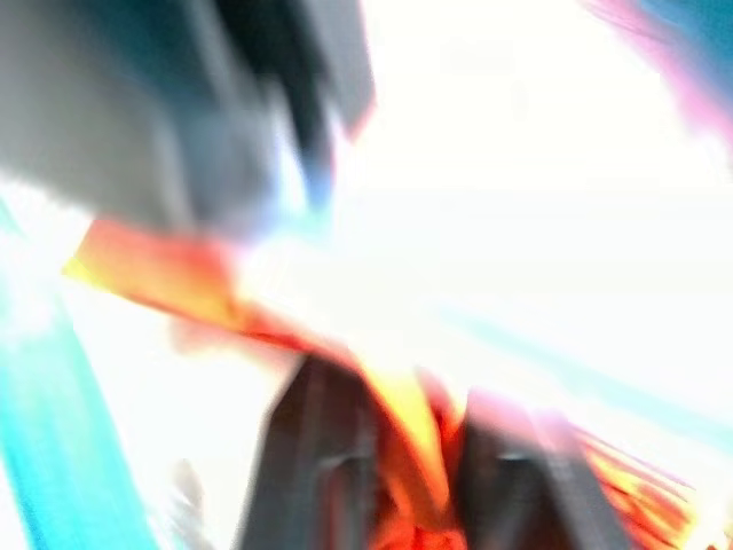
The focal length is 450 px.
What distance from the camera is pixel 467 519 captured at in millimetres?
66

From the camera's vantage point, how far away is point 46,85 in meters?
0.077

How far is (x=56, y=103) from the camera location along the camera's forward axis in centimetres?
8.0

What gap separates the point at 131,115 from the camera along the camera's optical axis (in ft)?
0.271

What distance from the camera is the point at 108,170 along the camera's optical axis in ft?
0.298

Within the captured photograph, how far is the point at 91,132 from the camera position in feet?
0.276

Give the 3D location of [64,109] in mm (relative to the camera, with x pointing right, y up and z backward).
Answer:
(-54, 30, -81)

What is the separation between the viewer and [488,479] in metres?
0.067

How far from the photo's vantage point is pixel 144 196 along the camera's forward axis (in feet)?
0.319

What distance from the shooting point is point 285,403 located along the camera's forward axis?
65 mm

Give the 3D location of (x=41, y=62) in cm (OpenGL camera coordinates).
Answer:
(-5.2, 3.5, -7.3)

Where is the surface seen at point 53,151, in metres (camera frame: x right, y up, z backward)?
(-0.059, 0.024, -0.085)
